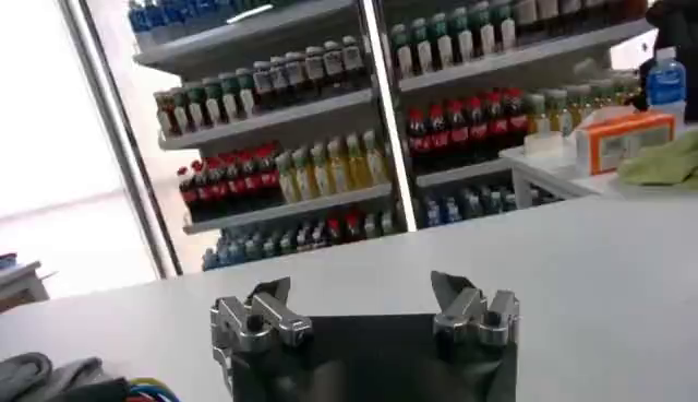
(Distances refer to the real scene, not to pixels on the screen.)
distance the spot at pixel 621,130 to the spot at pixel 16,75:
291 cm
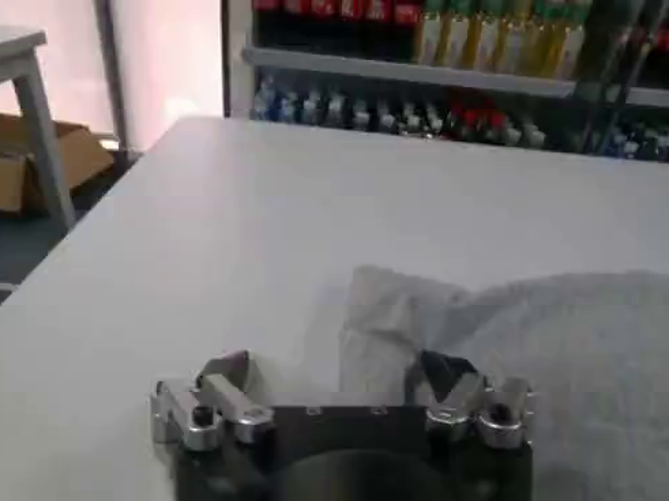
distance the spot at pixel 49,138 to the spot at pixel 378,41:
84 cm
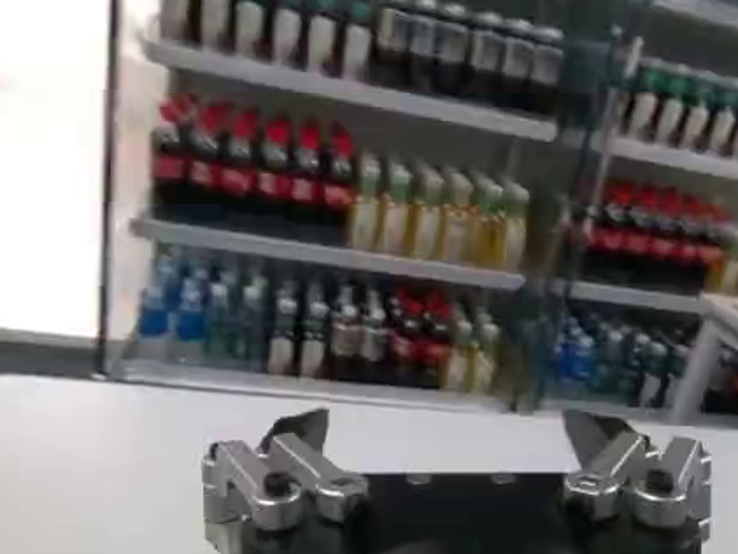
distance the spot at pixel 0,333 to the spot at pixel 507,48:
180 cm
